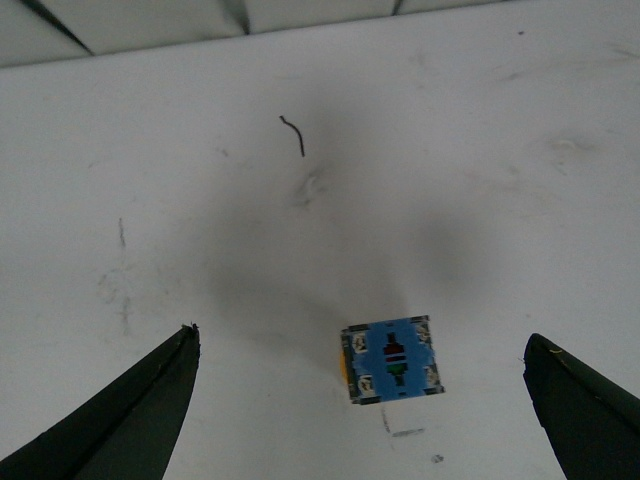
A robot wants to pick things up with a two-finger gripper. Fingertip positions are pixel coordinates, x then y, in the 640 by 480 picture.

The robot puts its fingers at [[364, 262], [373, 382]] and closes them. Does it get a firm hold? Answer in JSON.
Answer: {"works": false, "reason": "finger_hits_object"}

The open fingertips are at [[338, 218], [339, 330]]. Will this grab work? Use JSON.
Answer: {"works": false, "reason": "finger_hits_object"}

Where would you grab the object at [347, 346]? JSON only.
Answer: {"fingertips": [[317, 370], [445, 351]]}

